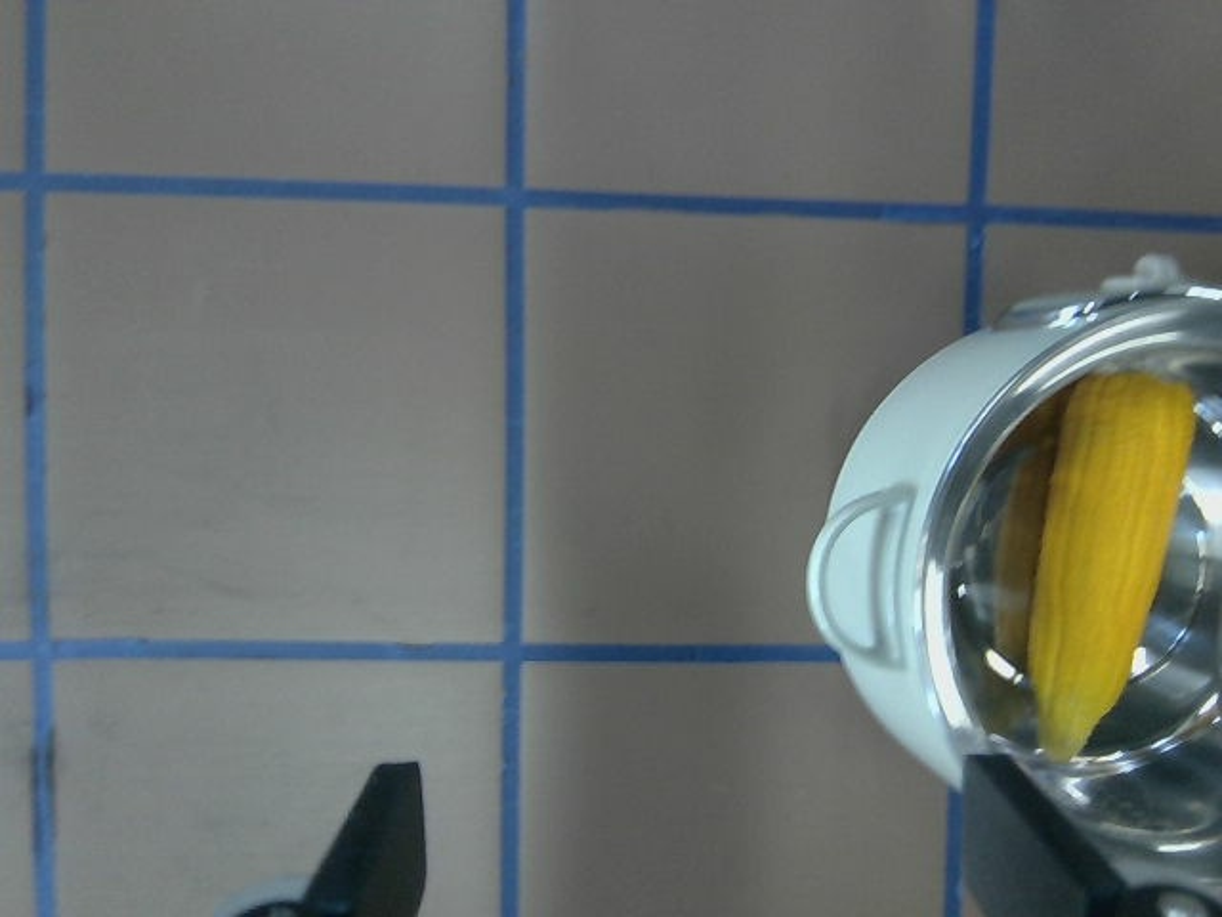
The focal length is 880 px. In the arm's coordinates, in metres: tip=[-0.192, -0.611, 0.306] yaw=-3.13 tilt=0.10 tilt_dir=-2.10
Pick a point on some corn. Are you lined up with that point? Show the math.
Corn: pixel (1127, 425)
Spot straight below the gripper: (610, 560)
Gap right in the picture ≈ 0.221 m
Gap up in the picture ≈ 0.066 m
Picture right, in the arm's axes = (cos(yaw), sin(yaw)) = (cos(-3.13), sin(-3.13)) = (-1.000, -0.012)
Picture up, in the arm's axes = (-sin(yaw), cos(yaw)) = (0.012, -1.000)
Move = gap right × picture right + gap up × picture up = 0.221 × (-1.000, -0.012) + 0.066 × (0.012, -1.000) = (-0.220, -0.069) m
Goal = tip + move = (-0.192, -0.611) + (-0.220, -0.069) = (-0.412, -0.680) m
Distance to move = √((-0.220)² + (-0.069)²) = 0.231 m
Lined up (within 0.02 m)? 0.231 ≥ 0.02, so no
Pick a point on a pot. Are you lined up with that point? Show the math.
Pot: pixel (902, 591)
Spot straight below the gripper: (610, 560)
Gap right in the picture ≈ 0.107 m
Gap up in the picture ≈ 0.003 m
Picture right, in the arm's axes = (cos(yaw), sin(yaw)) = (cos(-3.13), sin(-3.13)) = (-1.000, -0.012)
Picture up, in the arm's axes = (-sin(yaw), cos(yaw)) = (0.012, -1.000)
Move = gap right × picture right + gap up × picture up = 0.107 × (-1.000, -0.012) + 0.003 × (0.012, -1.000) = (-0.107, -0.004) m
Goal = tip + move = (-0.192, -0.611) + (-0.107, -0.004) = (-0.299, -0.615) m
Distance to move = √((-0.107)² + (-0.004)²) = 0.107 m
Lined up (within 0.02 m)? 0.107 ≥ 0.02, so no
